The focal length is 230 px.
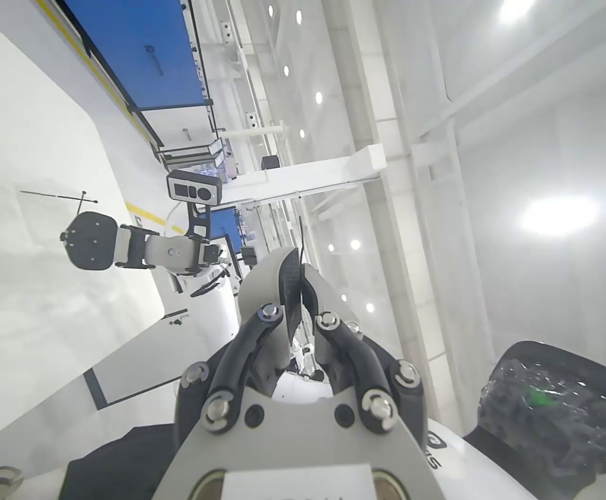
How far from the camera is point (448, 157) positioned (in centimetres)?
248.8

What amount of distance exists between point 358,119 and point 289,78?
1827mm

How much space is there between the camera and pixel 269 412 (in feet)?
0.198

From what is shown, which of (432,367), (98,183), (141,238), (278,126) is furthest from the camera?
(278,126)

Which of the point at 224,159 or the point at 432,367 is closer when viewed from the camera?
the point at 432,367

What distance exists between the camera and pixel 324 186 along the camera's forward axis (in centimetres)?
330.6

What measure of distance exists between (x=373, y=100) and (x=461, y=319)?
121.59 inches

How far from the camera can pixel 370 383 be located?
6.7 cm

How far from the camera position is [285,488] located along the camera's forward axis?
44 millimetres

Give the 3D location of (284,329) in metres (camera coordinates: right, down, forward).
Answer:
(-0.006, 0.028, 0.093)

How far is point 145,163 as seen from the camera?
8.223 feet

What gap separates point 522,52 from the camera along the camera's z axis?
5.469 ft

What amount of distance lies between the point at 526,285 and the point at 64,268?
301.3 centimetres

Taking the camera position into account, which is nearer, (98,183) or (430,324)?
(98,183)

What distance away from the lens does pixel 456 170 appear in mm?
2401

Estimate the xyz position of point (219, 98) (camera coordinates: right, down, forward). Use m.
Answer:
(-1.407, -2.932, 3.716)

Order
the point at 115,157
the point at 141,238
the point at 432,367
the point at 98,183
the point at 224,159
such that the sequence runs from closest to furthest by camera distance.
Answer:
the point at 141,238
the point at 98,183
the point at 115,157
the point at 432,367
the point at 224,159

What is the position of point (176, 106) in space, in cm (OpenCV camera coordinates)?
(-141.3, -181.5, 241.8)

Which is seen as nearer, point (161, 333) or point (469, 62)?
point (161, 333)

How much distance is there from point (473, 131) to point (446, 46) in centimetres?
100.5

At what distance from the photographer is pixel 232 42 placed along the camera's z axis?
11.845 ft

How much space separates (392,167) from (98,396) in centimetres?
358.2

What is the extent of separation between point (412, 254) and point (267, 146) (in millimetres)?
3422
